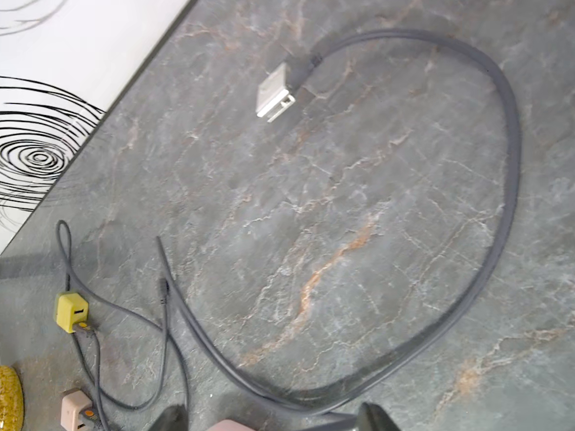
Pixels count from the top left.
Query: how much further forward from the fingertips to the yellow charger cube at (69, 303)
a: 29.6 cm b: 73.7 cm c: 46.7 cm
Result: a
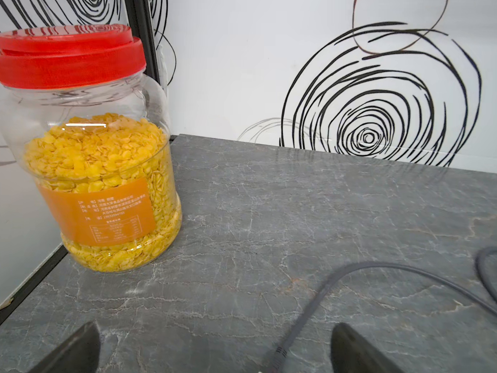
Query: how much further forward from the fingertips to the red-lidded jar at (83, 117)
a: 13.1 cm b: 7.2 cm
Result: a
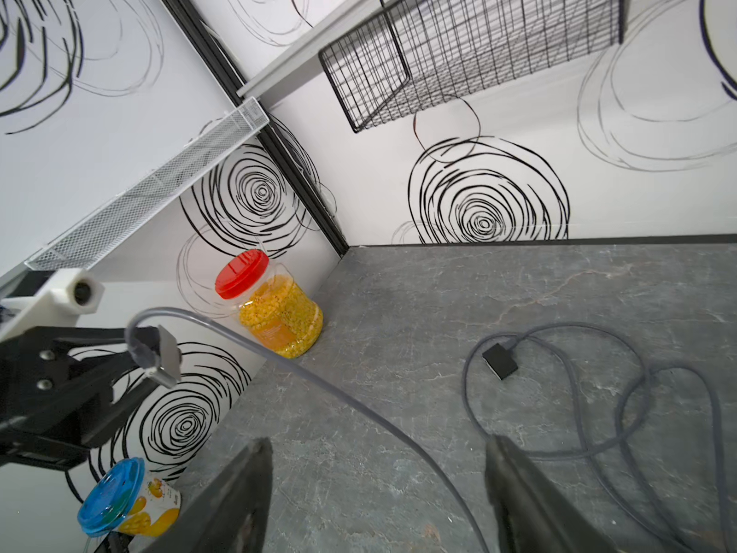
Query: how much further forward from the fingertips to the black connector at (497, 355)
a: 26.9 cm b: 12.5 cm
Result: a
